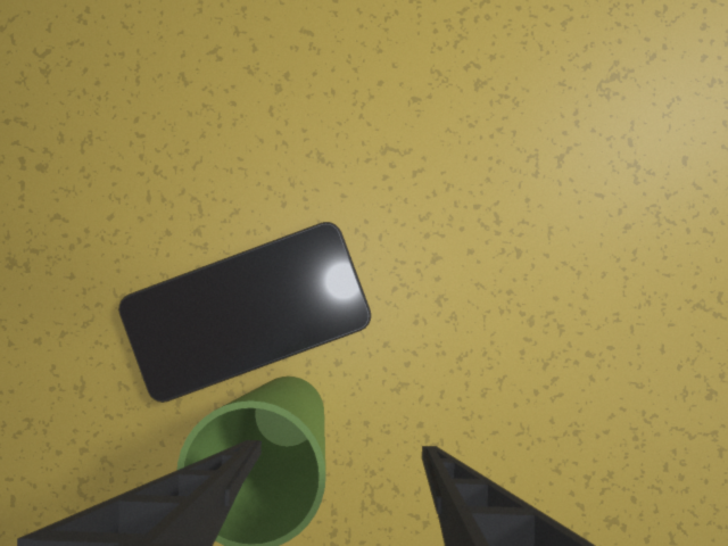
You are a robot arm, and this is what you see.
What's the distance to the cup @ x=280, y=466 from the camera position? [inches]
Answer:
8.5 inches
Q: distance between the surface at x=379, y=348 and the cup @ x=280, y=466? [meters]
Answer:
0.089 meters
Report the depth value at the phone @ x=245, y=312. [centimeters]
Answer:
23.3 centimeters
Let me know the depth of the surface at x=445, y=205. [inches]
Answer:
9.4 inches
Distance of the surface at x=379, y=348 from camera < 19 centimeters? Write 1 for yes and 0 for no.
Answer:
0
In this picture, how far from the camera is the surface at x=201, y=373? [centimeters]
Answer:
23.3 centimeters
